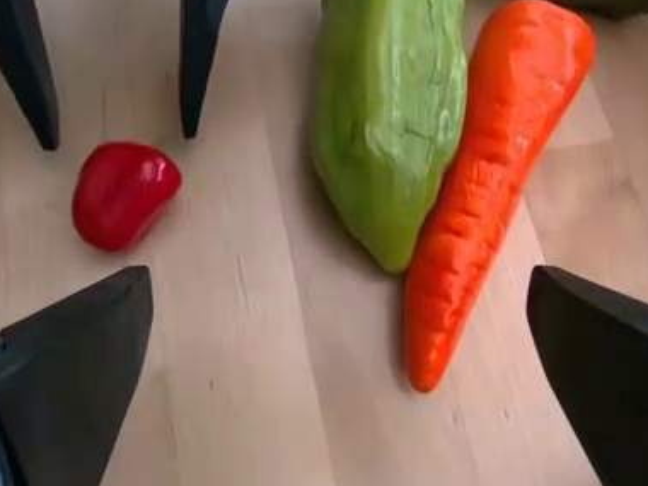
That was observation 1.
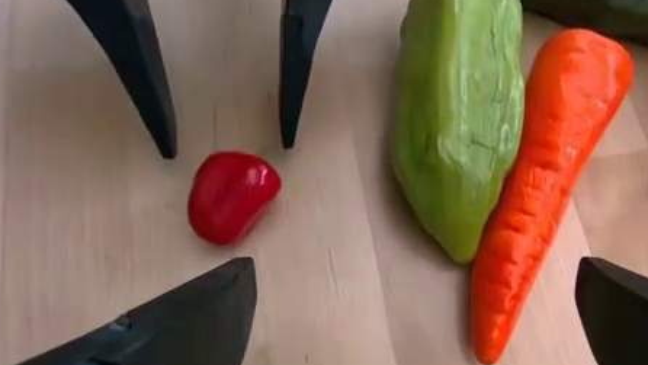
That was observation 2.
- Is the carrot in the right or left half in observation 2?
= right
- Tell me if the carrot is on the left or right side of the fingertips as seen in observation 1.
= right
